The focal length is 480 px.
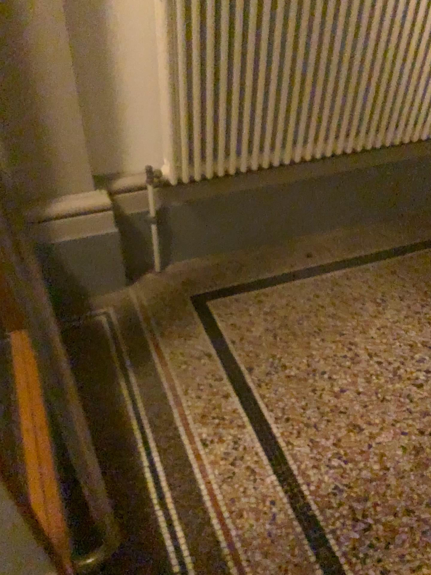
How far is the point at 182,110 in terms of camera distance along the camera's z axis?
5.27 feet

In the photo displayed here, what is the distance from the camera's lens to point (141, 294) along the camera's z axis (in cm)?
194

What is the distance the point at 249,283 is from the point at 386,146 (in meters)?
0.82

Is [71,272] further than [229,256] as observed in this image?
No

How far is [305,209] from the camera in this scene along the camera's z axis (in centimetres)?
217

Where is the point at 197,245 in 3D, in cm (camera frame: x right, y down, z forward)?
(-7, -16, 206)

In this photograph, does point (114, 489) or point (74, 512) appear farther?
point (114, 489)

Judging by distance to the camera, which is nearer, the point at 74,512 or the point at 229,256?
the point at 74,512

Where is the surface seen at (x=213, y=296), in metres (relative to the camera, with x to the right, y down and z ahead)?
(-0.01, 0.06, 1.93)

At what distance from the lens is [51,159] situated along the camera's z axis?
1573mm

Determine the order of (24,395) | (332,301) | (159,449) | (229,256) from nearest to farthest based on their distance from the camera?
1. (24,395)
2. (159,449)
3. (332,301)
4. (229,256)

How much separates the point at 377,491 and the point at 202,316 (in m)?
0.84

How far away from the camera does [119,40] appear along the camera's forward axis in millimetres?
1502

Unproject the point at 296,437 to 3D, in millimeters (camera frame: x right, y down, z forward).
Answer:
(249, 476, 1468)

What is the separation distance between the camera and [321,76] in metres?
1.70

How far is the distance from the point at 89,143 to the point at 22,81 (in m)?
0.33

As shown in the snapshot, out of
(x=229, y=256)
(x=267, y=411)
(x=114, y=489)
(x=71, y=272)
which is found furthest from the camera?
(x=229, y=256)

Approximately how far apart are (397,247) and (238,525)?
146 cm

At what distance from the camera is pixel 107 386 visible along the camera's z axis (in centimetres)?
159

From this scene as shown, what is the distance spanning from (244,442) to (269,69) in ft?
3.97

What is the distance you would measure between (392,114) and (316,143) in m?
0.34

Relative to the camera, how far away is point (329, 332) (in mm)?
1801

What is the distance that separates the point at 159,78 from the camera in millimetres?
1629
